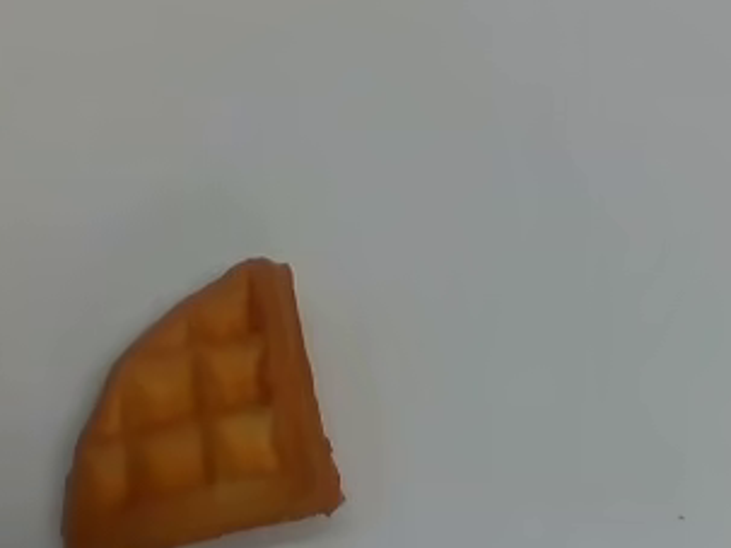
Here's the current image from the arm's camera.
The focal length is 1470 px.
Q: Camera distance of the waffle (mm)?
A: 446mm
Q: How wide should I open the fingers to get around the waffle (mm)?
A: 72mm
